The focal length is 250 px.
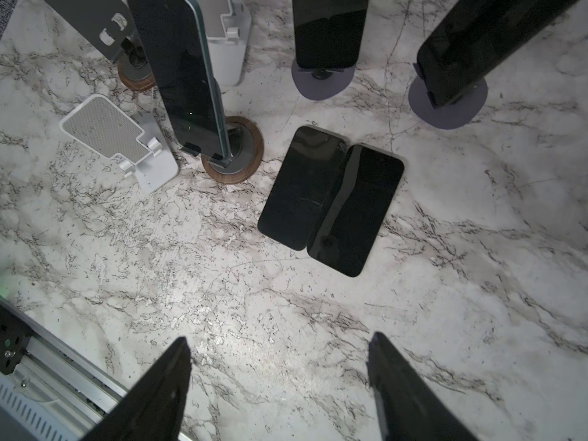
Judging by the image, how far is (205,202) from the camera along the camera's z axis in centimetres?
34.5

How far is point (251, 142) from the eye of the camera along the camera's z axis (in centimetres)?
33.5

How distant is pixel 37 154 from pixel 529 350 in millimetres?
744

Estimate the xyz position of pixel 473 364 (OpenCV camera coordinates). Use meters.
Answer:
(0.192, 0.145, 0.292)

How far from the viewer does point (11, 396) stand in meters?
0.349

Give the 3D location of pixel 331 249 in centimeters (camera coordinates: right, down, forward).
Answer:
(4.4, 3.3, 31.1)

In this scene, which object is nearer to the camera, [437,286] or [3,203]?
[437,286]

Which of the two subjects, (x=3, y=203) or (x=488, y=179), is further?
(x=3, y=203)

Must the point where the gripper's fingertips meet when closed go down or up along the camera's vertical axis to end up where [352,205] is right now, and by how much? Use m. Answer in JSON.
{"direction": "up", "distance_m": 0.065}

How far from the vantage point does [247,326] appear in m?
0.322

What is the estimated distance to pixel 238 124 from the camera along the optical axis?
33.7 centimetres

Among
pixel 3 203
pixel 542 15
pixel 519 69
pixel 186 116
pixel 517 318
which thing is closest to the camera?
pixel 542 15

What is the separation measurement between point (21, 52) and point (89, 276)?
1.453 ft

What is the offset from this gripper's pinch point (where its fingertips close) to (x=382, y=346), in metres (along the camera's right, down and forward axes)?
(0.040, -0.007, -0.006)

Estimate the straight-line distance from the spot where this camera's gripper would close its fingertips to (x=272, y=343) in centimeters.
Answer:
24.3

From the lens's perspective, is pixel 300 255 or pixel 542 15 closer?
pixel 542 15

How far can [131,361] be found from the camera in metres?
0.336

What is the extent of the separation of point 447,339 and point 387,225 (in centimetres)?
13.2

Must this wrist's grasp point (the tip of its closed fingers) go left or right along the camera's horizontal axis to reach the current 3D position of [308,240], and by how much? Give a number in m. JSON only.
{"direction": "right", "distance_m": 0.027}

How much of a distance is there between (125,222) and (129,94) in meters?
0.199

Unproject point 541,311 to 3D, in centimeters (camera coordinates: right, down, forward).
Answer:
(25.9, 9.0, 29.0)

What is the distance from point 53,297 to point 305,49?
500 mm

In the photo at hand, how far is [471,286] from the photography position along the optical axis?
0.979 ft

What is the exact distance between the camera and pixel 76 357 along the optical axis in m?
0.346

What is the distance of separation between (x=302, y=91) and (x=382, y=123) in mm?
116

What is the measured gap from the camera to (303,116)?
0.340 m

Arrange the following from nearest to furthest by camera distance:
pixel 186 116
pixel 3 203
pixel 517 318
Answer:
pixel 186 116
pixel 517 318
pixel 3 203
